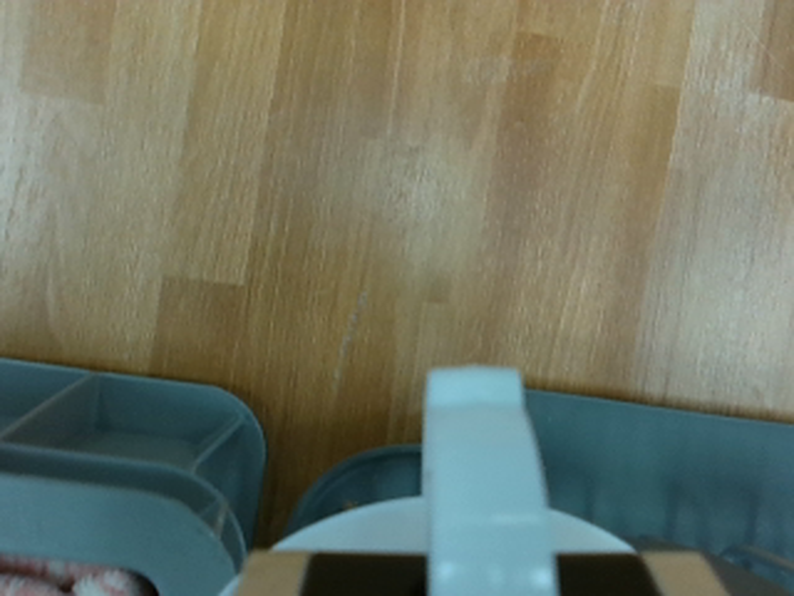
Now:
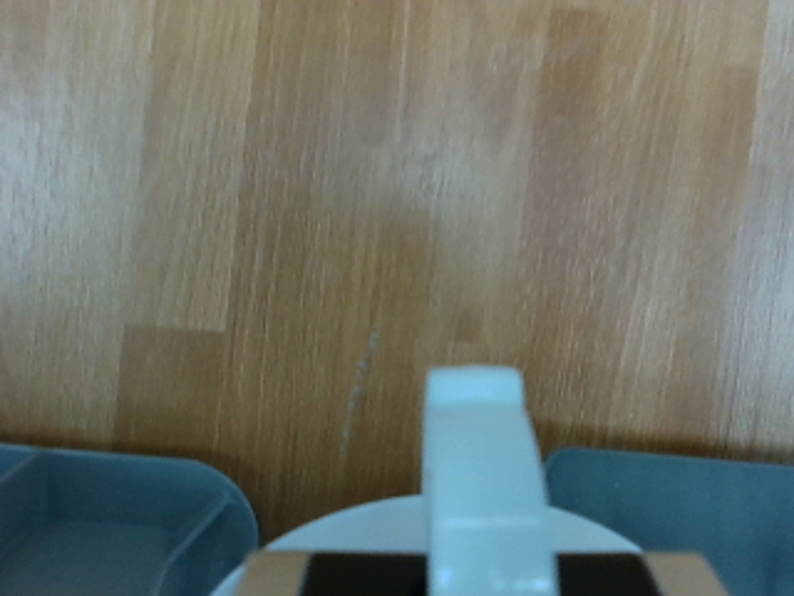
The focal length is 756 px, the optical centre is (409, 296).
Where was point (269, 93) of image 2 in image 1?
[287, 92]
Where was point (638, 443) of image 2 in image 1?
[572, 389]
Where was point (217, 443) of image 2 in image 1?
[233, 377]
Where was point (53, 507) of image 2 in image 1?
[101, 418]
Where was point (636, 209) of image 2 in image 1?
[578, 201]
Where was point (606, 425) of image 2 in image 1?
[547, 377]
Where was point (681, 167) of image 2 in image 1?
[614, 169]
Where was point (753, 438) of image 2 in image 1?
[664, 392]
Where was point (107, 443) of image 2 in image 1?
[145, 372]
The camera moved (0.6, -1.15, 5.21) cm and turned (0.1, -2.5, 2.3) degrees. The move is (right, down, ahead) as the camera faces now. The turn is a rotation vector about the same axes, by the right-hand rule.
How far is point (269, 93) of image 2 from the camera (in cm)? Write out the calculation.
Same point in image 1: (287, 92)
Lens distortion: small
Without the rotation = (287, 92) rotated by (-0.1, 2.5, -2.3) degrees = (313, 99)
Parallax in x = 313 - 269 = 44 px
Pixels from centre = 313 - 409 = -96 px
Depth = (focal length * move right - pixels from centre * move ahead) / parallax = (756 * 0.6 - (-96) * 5.21) / 44 = (453.6 - (-500.16)) / 44 = 953.76 / 44 = 21.7 cm
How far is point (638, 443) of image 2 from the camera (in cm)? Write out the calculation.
Same point in image 1: (572, 389)
Lens distortion: small
Without the rotation = (572, 389) rotated by (-0.1, 2.5, -2.3) degrees = (611, 384)
Parallax in y = 384 - 443 = -59 px
Pixels from centre = 384 - 296 = 88 px
Depth = (focal length * move down - pixels from centre * move ahead) / parallax = (756 * (-1.15) - 88 * 5.21) / (-59) = (-869.4 - 458.48) / (-59) = -1327.88 / (-59) = 22.5 cm
